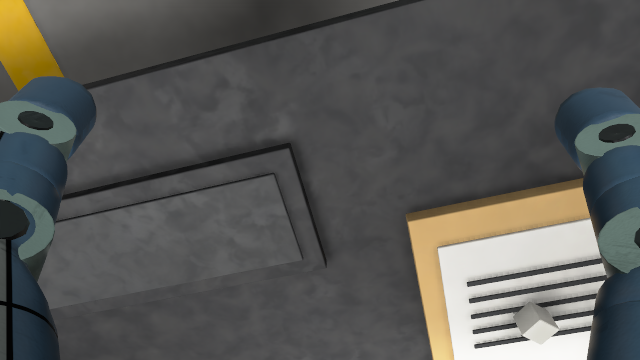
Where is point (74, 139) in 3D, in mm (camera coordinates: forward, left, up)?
(97, 57, 9)

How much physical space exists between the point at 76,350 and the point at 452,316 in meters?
0.58

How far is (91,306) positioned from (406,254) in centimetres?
44.8

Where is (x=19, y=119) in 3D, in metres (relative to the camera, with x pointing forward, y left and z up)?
(0.090, 0.064, 0.013)

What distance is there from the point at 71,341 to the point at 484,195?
0.65 metres

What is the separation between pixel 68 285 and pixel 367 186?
1.393ft

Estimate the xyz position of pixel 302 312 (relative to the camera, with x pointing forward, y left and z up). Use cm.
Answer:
(61.7, 2.6, -19.5)

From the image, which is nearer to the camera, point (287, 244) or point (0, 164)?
point (0, 164)

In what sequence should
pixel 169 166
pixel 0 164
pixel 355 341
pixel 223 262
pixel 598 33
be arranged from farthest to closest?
pixel 355 341 > pixel 223 262 > pixel 169 166 > pixel 598 33 > pixel 0 164

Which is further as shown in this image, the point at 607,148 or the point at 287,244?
the point at 287,244

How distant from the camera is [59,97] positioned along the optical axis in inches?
4.03

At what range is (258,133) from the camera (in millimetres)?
487

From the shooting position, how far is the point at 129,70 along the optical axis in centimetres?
125.4

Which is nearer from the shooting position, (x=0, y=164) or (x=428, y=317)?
(x=0, y=164)

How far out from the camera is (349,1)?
3.797 ft

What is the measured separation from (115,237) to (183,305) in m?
0.15

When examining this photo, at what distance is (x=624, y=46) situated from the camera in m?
0.44

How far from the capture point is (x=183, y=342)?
0.65 m

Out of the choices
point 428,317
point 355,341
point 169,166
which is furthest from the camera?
point 355,341

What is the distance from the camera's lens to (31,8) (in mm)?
1177

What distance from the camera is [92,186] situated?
52.3cm

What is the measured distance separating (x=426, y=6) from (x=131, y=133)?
1.165 feet

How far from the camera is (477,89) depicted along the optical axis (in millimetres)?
459
